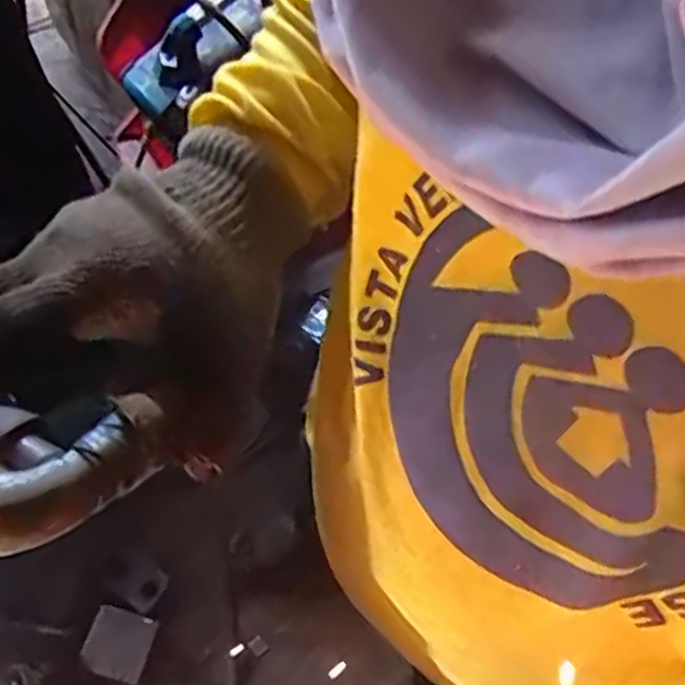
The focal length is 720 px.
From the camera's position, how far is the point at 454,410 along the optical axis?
0.263 m

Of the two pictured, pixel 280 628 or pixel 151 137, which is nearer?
pixel 151 137

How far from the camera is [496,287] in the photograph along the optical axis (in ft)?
0.783

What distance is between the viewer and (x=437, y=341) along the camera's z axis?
0.265 meters

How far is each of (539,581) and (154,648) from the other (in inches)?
39.04

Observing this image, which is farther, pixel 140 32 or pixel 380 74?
pixel 140 32

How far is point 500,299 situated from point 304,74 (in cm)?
16.0

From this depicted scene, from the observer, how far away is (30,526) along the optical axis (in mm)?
226

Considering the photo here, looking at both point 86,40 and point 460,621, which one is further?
point 86,40

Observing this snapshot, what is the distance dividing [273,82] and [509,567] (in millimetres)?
229

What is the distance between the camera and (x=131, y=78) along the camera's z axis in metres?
1.071

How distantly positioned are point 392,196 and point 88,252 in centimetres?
11.7

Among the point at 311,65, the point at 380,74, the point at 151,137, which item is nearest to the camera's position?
the point at 380,74

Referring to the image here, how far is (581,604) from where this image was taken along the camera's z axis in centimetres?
24.5

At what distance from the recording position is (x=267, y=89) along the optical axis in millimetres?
329

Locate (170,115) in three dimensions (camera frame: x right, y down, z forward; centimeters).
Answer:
(-24.7, -32.2, 106.2)

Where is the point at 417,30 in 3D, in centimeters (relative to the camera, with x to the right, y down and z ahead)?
(2.0, -8.1, 19.7)

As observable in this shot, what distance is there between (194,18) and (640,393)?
0.989 m

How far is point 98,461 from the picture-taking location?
0.245 m

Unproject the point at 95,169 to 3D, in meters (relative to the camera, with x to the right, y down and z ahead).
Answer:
(-0.454, -0.315, 1.353)

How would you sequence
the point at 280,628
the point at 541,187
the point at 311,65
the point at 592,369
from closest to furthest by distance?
1. the point at 541,187
2. the point at 592,369
3. the point at 311,65
4. the point at 280,628

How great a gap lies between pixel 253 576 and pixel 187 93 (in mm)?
765

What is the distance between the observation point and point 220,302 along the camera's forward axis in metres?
0.292
